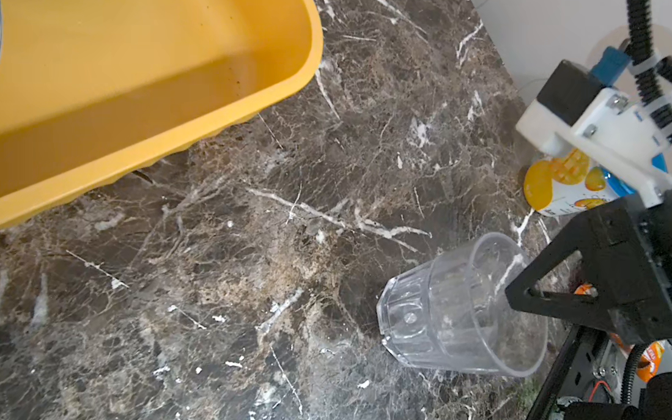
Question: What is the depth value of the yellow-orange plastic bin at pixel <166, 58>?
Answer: 10.8in

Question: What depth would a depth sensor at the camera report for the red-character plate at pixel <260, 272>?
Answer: no red-character plate in view

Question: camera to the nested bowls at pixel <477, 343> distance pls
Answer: can't see any nested bowls

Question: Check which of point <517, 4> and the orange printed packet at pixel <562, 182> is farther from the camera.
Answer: point <517, 4>

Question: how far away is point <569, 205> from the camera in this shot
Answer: 17.5in

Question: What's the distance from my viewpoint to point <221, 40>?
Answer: 11.8in

